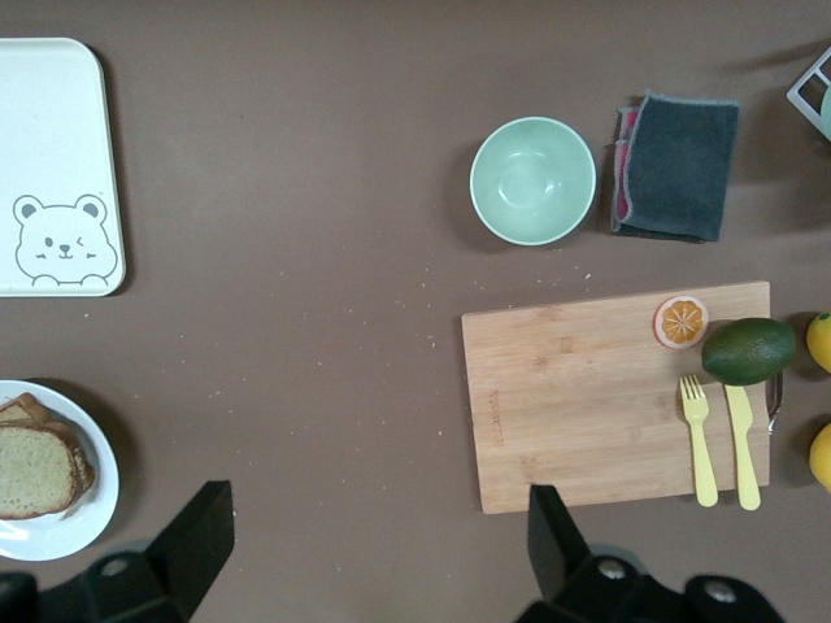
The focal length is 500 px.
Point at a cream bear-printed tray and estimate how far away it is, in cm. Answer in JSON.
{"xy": [61, 249], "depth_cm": 56.2}
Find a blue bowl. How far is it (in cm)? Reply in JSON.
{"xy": [533, 174], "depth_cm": 51.8}
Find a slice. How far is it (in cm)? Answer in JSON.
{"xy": [682, 318], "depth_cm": 53.6}
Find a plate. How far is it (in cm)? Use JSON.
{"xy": [56, 535], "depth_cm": 60.0}
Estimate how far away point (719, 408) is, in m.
0.554
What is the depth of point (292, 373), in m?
0.580
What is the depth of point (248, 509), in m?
0.612
